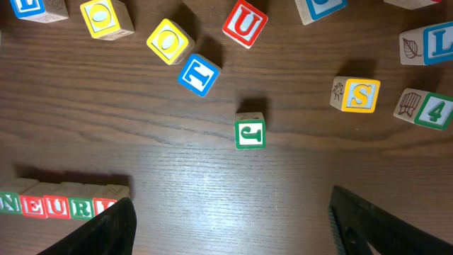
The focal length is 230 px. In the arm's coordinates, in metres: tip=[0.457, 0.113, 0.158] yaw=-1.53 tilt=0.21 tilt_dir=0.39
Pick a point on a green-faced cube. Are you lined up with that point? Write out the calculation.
Green-faced cube: at (249, 123)
Going straight down, the gripper lands at: (234, 130)
Offset right in the image ~ 0.013 m
Offset up in the image ~ 0.007 m
Image right, in the arm's axes = (cos(yaw), sin(yaw)) = (cos(-1.53), sin(-1.53)) = (0.041, -0.999)
Image up, in the arm's axes = (-sin(yaw), cos(yaw)) = (0.999, 0.041)
Move = offset right * image right + offset up * image up = 0.013 * (0.041, -0.999) + 0.007 * (0.999, 0.041) = (0.008, -0.013) m
Target = tip + move = (0.457, 0.113) + (0.008, -0.013) = (0.465, 0.100) m
Length of the move = sqrt(0.008**2 + (-0.013)**2) = 0.015 m
Lined up (within 0.02 m)? 0.015 < 0.02, so yes
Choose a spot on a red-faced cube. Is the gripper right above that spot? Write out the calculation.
Red-faced cube: at (245, 21)
Going straight down, the gripper lands at: (234, 130)
Offset right in the image ~ 0.008 m
Offset up in the image ~ 0.098 m
Image right, in the arm's axes = (cos(yaw), sin(yaw)) = (cos(-1.53), sin(-1.53)) = (0.041, -0.999)
Image up, in the arm's axes = (-sin(yaw), cos(yaw)) = (0.999, 0.041)
Move = offset right * image right + offset up * image up = 0.008 * (0.041, -0.999) + 0.098 * (0.999, 0.041) = (0.098, -0.004) m
Target = tip + move = (0.457, 0.113) + (0.098, -0.004) = (0.555, 0.109) m
Length of the move = sqrt(0.098**2 + (-0.004)**2) = 0.098 m
Lined up (within 0.02 m)? 0.098 >= 0.02, so no
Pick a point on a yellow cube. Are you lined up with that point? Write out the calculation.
Yellow cube: at (104, 13)
Going straight down, the gripper lands at: (234, 130)
Offset right in the image ~ -0.118 m
Offset up in the image ~ 0.107 m
Image right, in the arm's axes = (cos(yaw), sin(yaw)) = (cos(-1.53), sin(-1.53)) = (0.041, -0.999)
Image up, in the arm's axes = (-sin(yaw), cos(yaw)) = (0.999, 0.041)
Move = offset right * image right + offset up * image up = -0.118 * (0.041, -0.999) + 0.107 * (0.999, 0.041) = (0.102, 0.122) m
Target = tip + move = (0.457, 0.113) + (0.102, 0.122) = (0.559, 0.235) m
Length of the move = sqrt(0.102**2 + 0.122**2) = 0.159 m
Lined up (within 0.02 m)? 0.159 >= 0.02, so no
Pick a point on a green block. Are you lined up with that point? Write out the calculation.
Green block: at (434, 115)
Going straight down, the gripper lands at: (234, 130)
Offset right in the image ~ 0.181 m
Offset up in the image ~ 0.018 m
Image right, in the arm's axes = (cos(yaw), sin(yaw)) = (cos(-1.53), sin(-1.53)) = (0.041, -0.999)
Image up, in the arm's axes = (-sin(yaw), cos(yaw)) = (0.999, 0.041)
Move = offset right * image right + offset up * image up = 0.181 * (0.041, -0.999) + 0.018 * (0.999, 0.041) = (0.025, -0.180) m
Target = tip + move = (0.457, 0.113) + (0.025, -0.180) = (0.482, -0.067) m
Length of the move = sqrt(0.025**2 + (-0.180)**2) = 0.182 m
Lined up (within 0.02 m)? 0.182 >= 0.02, so no
